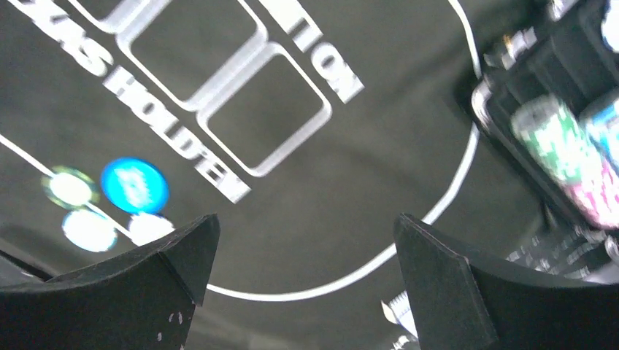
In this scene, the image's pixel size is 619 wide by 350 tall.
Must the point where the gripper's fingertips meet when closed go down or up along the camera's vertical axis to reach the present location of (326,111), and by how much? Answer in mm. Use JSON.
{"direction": "up", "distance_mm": 76}

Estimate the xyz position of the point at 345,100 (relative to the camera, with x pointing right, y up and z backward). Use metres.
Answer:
(0.030, 0.066, -0.268)

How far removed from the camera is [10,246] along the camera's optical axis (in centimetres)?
28.8

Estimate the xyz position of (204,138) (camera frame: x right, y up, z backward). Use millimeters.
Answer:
(-90, 34, -269)

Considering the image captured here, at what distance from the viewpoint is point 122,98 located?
25.2 cm

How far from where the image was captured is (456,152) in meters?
0.295

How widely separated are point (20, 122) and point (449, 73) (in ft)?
1.161

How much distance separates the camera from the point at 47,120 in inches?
9.93

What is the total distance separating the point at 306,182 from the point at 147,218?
0.149 metres

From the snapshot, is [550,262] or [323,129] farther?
[550,262]

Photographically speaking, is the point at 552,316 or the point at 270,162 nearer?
the point at 552,316

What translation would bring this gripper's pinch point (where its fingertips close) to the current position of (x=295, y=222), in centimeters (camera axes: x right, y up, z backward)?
(-1.2, -2.3, -15.6)

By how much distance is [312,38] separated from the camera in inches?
9.81

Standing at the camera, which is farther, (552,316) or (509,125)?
(509,125)

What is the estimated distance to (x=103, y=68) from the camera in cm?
24.3

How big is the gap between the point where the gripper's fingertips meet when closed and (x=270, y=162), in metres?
0.141

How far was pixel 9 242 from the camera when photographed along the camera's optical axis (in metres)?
0.285

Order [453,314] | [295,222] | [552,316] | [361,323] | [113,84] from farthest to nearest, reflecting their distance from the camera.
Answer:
[361,323], [295,222], [113,84], [453,314], [552,316]

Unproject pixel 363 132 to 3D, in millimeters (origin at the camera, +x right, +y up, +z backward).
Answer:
(47, 41, -280)

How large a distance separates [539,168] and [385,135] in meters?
0.135

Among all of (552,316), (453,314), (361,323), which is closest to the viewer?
(552,316)

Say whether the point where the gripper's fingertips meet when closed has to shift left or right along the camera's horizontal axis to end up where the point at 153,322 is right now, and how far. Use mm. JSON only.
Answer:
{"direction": "left", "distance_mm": 43}

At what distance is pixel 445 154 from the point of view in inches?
11.59

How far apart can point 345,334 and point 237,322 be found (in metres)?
0.123

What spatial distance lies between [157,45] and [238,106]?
7.5 cm

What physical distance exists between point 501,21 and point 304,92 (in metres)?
0.172

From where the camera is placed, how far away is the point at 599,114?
10.15 inches
